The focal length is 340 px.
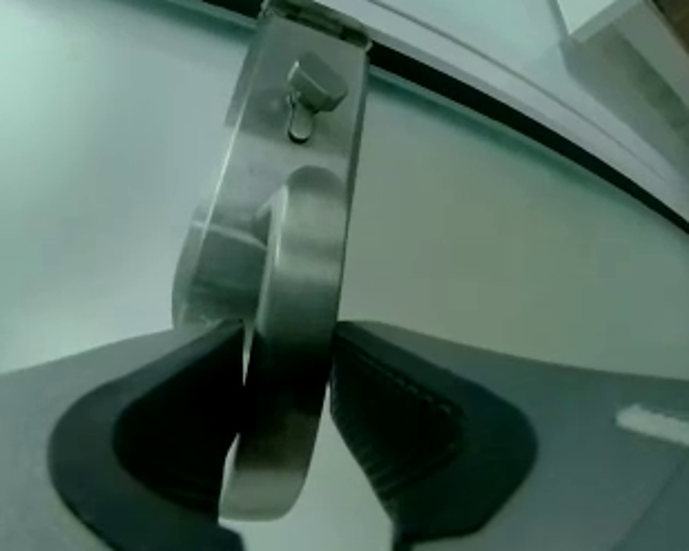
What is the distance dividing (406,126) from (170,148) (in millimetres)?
152

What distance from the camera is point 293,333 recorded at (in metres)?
0.093

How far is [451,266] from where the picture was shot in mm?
222

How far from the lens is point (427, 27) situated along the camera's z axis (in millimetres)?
184

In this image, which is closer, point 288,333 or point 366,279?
point 288,333

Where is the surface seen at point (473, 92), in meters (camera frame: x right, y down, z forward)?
(0.098, -0.124, 0.215)

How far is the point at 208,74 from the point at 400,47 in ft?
0.396

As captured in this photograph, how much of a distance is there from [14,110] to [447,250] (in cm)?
25.9

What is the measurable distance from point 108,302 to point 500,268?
0.242 m

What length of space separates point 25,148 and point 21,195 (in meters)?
0.023

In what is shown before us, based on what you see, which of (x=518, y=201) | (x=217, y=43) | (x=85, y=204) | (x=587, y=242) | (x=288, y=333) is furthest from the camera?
(x=587, y=242)

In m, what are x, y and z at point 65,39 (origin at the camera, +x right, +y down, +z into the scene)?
(-0.145, -0.114, 0.106)

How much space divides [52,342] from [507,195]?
295 millimetres

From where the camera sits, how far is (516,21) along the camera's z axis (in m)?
0.286

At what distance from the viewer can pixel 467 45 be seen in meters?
0.199

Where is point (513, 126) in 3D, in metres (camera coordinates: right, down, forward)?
(0.141, -0.110, 0.246)

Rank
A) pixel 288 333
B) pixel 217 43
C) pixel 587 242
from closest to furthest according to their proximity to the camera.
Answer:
1. pixel 288 333
2. pixel 217 43
3. pixel 587 242

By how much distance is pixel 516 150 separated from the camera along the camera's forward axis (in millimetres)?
261

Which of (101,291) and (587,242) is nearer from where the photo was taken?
(101,291)

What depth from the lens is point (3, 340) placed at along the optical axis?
0.336ft

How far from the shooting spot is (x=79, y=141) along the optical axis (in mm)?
116

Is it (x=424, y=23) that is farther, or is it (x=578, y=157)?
(x=578, y=157)

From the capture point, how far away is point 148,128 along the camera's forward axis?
131 millimetres
